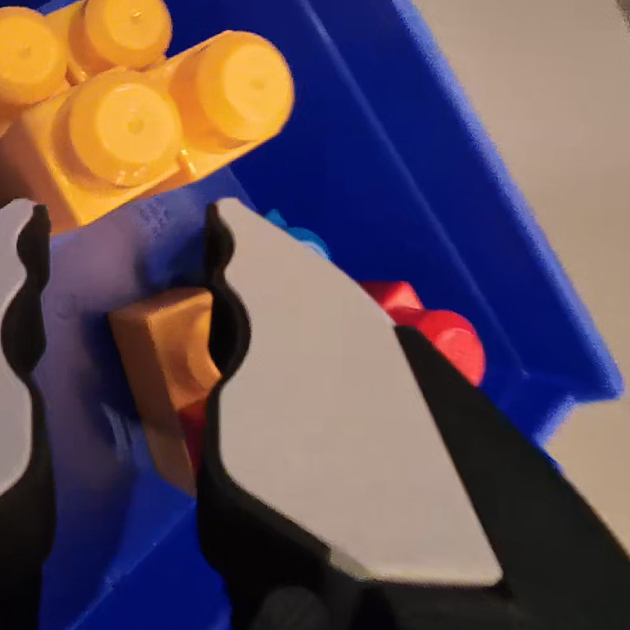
How far would I have to move to get from the spot at pixel (179, 20) to the spot at pixel (263, 592) in a straight line? Measure in mm. Reply in plain English. -> About 195 millimeters.
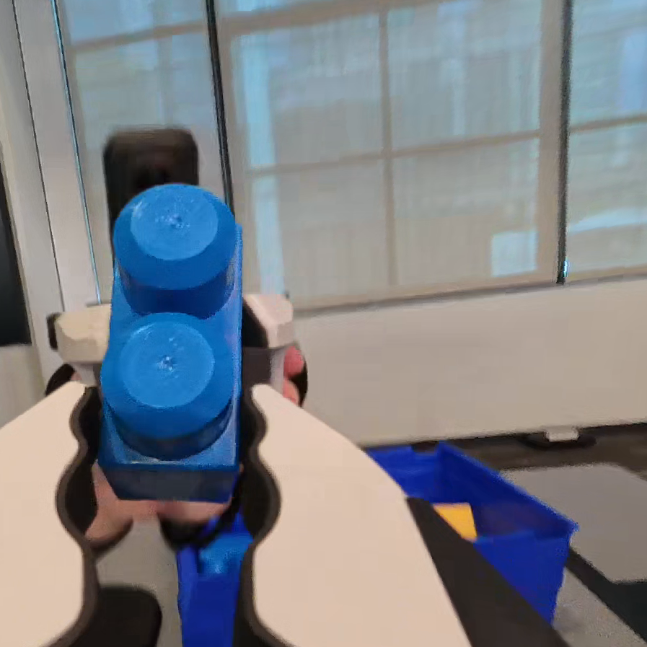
How far would I have to move to get from the spot at pixel (11, 365) to the spot at pixel (210, 581) in a straight line? Measure in mm. Reply in plain English. -> About 2610 millimeters.
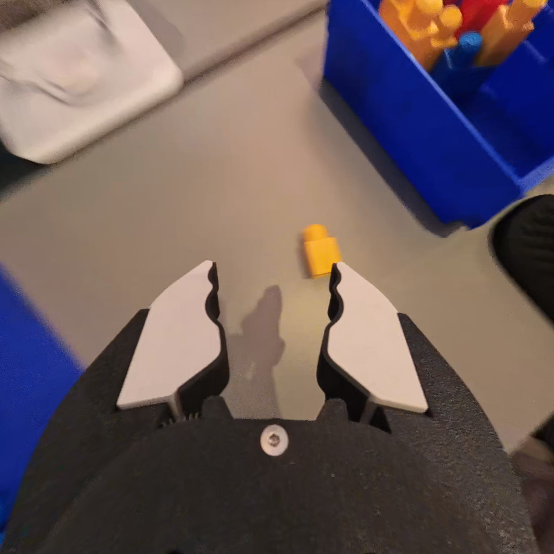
How far would I have to move to get from the spot at pixel (543, 286) to the spot at pixel (120, 375) in a straight line? Measure in mm. Reply in plain English. -> About 410 millimeters.
